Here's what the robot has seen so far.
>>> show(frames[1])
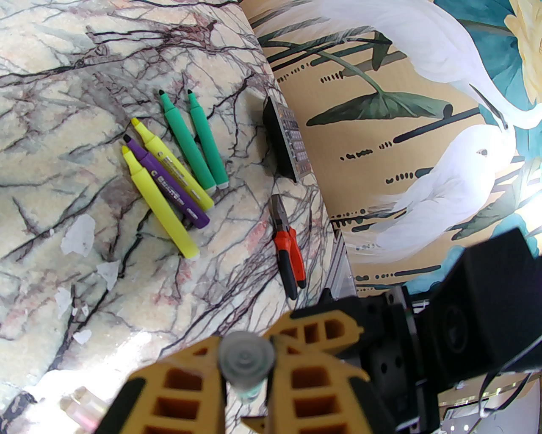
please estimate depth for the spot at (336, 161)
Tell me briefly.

65.1 cm from the camera.

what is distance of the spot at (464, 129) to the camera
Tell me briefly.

47.3 cm from the camera.

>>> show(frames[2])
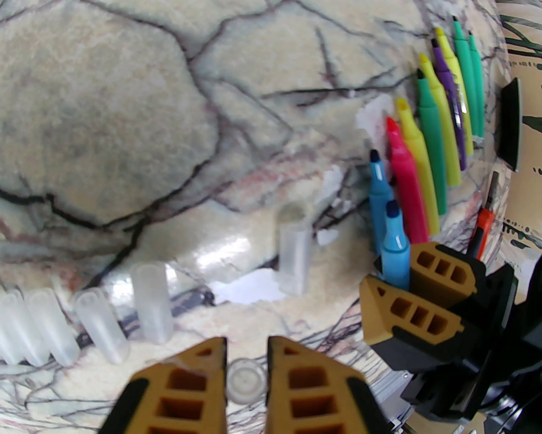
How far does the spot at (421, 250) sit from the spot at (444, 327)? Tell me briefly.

Somewhere around 4.8 cm.

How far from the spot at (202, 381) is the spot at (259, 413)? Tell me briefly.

Looks like 17.6 cm.

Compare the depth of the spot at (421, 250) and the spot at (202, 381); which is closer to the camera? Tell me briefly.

The spot at (202, 381), by the look of it.

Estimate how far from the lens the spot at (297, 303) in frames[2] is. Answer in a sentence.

I'd estimate 15.8 cm.

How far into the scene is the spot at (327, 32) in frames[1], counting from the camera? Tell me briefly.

51.8 cm, roughly.

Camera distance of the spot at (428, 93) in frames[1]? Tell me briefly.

Somewhere near 48.2 cm.

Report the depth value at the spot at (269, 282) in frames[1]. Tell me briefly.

Approximately 38.3 cm.

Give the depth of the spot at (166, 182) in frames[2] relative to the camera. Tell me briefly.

Estimated at 10.5 cm.

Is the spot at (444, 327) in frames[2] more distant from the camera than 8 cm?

yes

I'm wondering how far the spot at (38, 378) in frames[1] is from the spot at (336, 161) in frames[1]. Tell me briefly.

Best guess: 68.2 cm.

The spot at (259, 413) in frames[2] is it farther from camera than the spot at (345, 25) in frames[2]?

yes

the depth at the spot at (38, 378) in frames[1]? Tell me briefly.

About 11.9 cm.

